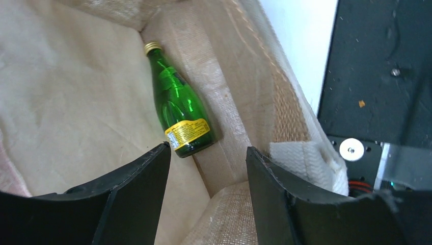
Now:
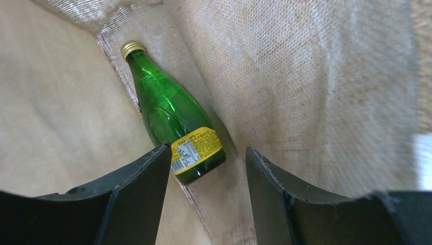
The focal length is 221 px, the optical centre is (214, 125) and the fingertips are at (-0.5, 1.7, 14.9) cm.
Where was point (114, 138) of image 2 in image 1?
[139, 109]
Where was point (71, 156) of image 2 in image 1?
[103, 119]
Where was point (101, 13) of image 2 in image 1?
[135, 9]
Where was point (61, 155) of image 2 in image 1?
[96, 118]
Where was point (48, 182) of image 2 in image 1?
[86, 132]
